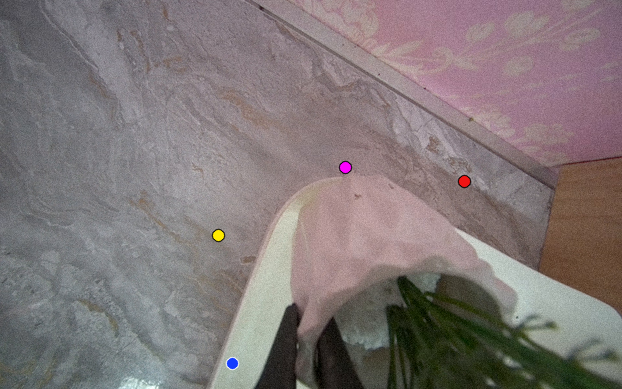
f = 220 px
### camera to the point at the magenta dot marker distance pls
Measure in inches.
8.9 in.

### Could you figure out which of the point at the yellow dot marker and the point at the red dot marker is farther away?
The point at the red dot marker.

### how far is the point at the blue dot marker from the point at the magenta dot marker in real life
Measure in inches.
7.7 in.

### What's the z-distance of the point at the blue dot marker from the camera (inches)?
7.3 in.

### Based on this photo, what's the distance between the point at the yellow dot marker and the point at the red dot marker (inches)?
11.1 in.

